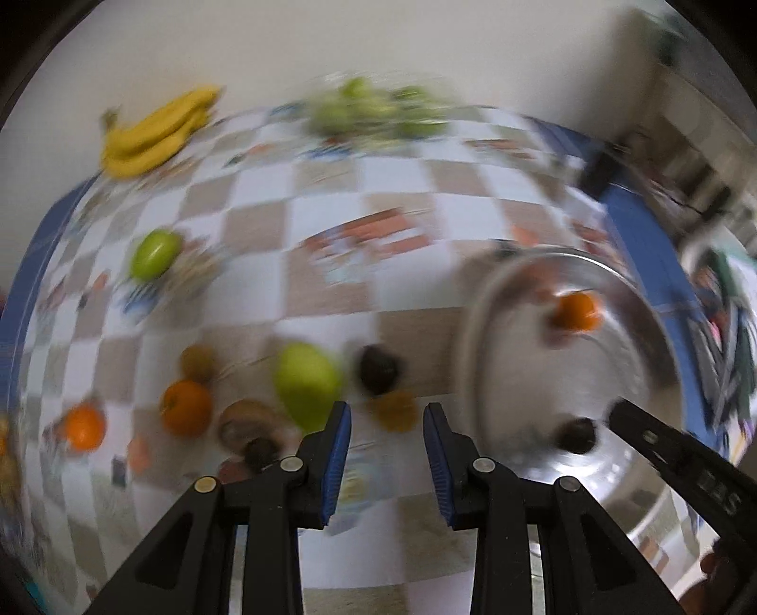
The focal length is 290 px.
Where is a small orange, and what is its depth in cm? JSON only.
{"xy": [579, 310], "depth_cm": 17.7}
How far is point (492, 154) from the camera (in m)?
0.290
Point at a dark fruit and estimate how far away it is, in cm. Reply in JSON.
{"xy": [379, 370], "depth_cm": 16.3}
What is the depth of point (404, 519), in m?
0.149
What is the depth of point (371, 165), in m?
0.262
